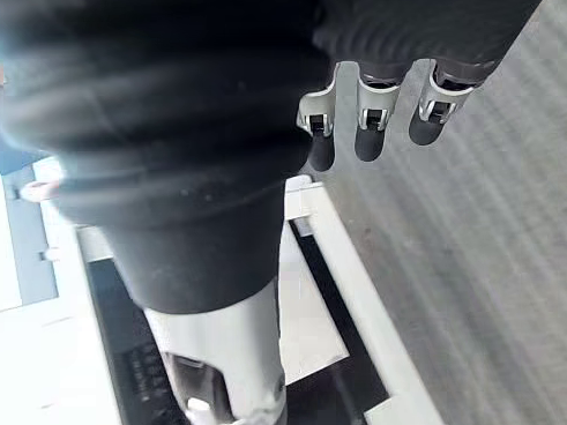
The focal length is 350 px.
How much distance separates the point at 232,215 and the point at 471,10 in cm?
7.1

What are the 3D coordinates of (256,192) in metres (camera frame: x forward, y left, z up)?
(0.064, 0.005, 0.004)

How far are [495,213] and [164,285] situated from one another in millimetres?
739

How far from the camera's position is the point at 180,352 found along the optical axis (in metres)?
0.069

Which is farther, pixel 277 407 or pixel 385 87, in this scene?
pixel 385 87

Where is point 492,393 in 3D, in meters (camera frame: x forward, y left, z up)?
(0.750, -0.473, -0.409)

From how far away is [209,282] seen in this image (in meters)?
0.065

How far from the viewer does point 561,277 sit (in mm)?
591

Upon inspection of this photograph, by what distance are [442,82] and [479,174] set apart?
641 millimetres

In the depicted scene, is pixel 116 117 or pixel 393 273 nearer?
pixel 116 117

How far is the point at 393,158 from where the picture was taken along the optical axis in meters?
0.848

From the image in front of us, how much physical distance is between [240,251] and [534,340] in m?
0.804

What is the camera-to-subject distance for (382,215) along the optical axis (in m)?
0.919

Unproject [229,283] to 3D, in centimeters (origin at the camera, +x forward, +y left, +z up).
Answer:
(6.6, 1.0, -1.4)

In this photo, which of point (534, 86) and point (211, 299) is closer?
point (211, 299)

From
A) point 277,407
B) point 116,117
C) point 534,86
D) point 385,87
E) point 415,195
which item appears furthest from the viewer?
point 415,195

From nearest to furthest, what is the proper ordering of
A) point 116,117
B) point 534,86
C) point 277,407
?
point 116,117, point 277,407, point 534,86

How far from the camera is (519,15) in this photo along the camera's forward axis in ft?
0.279

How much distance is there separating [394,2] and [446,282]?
32.59 inches

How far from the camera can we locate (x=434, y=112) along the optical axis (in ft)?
0.501

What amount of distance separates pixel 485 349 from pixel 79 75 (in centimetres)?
90.4

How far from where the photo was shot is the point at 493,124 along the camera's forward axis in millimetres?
636

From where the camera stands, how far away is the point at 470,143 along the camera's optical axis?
2.226 feet
